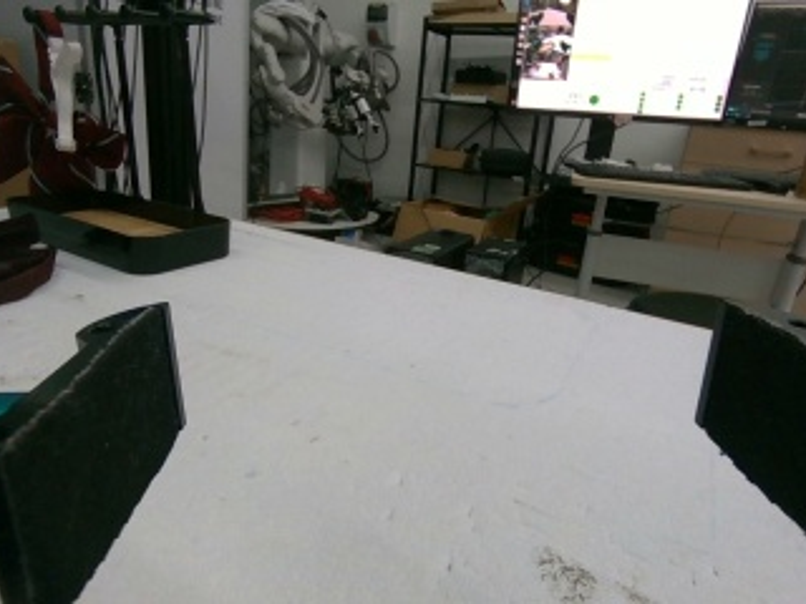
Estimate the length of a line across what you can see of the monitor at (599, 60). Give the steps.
Real size ≈ 58.5 cm
Endpoints: (515, 60), (734, 60)
Apparent size = 734 - 515 = 219 px
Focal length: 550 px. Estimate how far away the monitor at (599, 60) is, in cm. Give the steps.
Distance = focal length * real size / apparent size = 550 * 58.5 / 219 = 146.9 cm
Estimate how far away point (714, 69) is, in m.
1.496
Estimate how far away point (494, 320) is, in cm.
37.6
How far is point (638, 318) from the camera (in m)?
0.401
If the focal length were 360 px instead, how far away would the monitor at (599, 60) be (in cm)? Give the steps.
Distance = focal length * real size / apparent size = 360 * 58.5 / 219 = 96.2 cm
